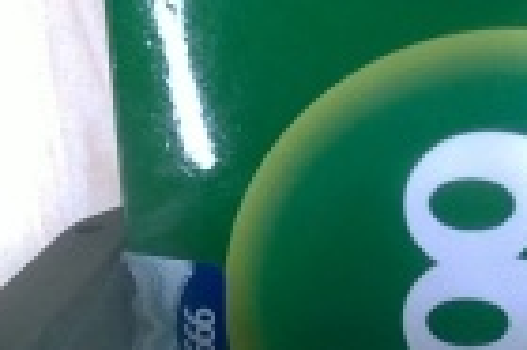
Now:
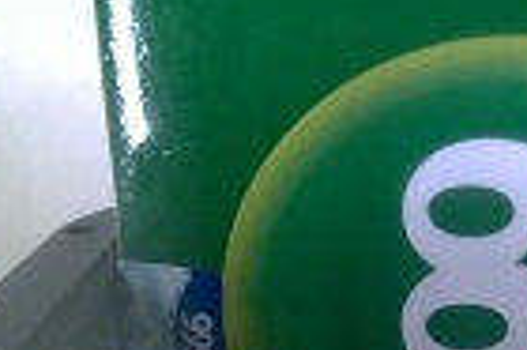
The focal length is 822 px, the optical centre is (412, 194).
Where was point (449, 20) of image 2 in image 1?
moved
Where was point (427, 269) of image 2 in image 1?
moved
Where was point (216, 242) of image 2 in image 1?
moved
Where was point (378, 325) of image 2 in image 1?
moved
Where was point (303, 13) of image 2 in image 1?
moved
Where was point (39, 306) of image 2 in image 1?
on the gripper
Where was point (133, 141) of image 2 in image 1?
moved
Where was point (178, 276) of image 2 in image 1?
moved
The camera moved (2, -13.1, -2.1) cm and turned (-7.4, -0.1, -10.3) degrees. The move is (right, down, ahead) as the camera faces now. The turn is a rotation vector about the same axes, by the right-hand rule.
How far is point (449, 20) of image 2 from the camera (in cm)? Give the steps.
In image 1: it moved, so can't triangulate
Depth ≈ 6.9 cm
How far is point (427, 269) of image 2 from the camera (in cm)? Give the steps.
In image 1: it moved, so can't triangulate
Depth ≈ 7.5 cm
